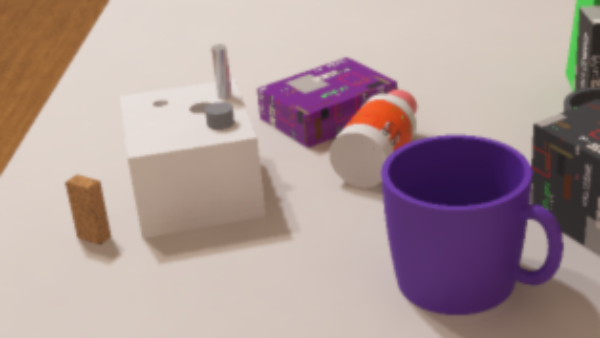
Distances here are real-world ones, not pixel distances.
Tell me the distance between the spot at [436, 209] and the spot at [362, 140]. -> Roughly 7 inches
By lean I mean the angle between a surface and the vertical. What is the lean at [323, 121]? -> Roughly 1°
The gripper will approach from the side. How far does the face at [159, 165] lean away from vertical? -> Roughly 1°
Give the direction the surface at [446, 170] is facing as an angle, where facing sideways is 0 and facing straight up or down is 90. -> Roughly 3°
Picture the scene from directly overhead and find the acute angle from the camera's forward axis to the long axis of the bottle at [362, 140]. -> Roughly 27°
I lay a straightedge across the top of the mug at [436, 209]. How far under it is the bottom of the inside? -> Roughly 3 inches
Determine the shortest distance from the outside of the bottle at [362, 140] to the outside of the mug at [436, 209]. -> Roughly 3 inches
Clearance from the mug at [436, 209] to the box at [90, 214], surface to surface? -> Roughly 9 inches
